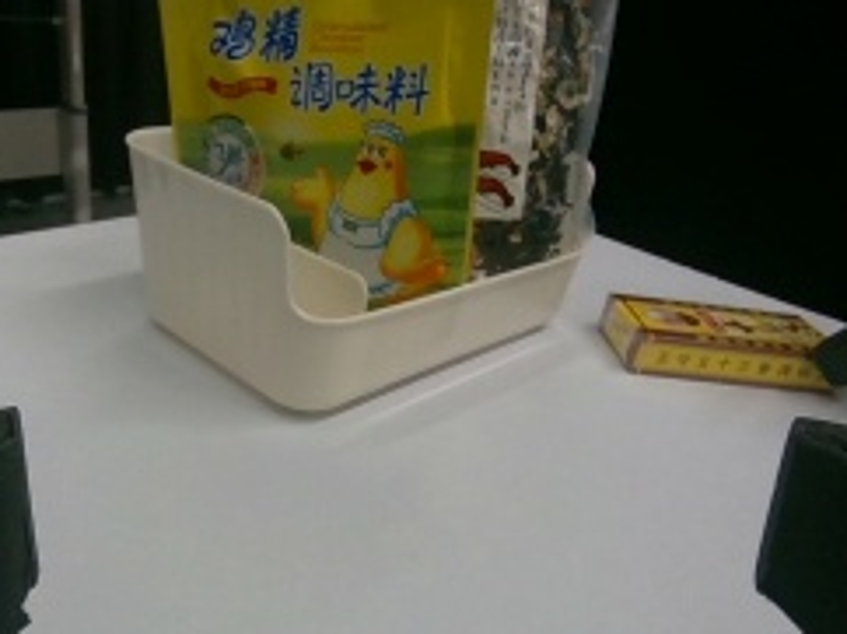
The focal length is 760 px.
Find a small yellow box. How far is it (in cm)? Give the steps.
Position in the image: (740, 345)
Edge pixels: (605, 331), (810, 351)
Apparent size = √((810 - 605)² + (351 - 331)²) = 206 px
Actual size ≈ 10.9 cm
Depth = focal length × actual size / apparent size = 760 × 10.9 / 206 = 40.2 cm
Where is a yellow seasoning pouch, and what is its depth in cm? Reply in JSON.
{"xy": [327, 85], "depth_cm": 32.0}
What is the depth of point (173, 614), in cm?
23.1
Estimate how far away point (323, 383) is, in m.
0.32
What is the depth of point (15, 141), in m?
1.70
